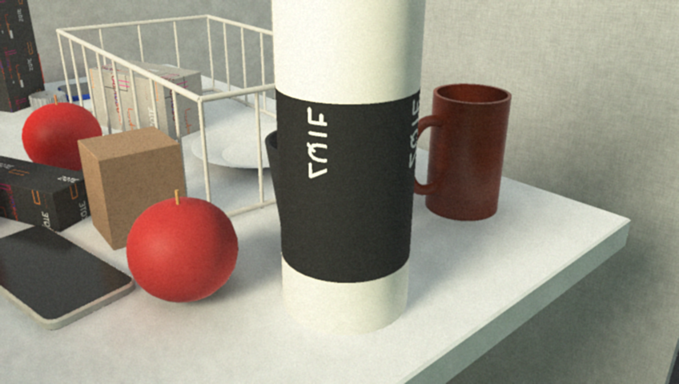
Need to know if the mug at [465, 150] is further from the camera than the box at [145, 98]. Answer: no
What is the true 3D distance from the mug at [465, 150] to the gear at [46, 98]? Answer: I'd say 60.1 cm.
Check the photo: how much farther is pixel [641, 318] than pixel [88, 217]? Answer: Pixel [641, 318] is farther by 29.1 cm.
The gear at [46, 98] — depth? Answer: About 82.3 cm.
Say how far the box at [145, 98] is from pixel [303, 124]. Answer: It's about 43.8 cm.
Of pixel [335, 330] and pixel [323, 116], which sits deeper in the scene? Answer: It would be pixel [335, 330].
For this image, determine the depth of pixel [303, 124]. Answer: Roughly 34.1 cm.
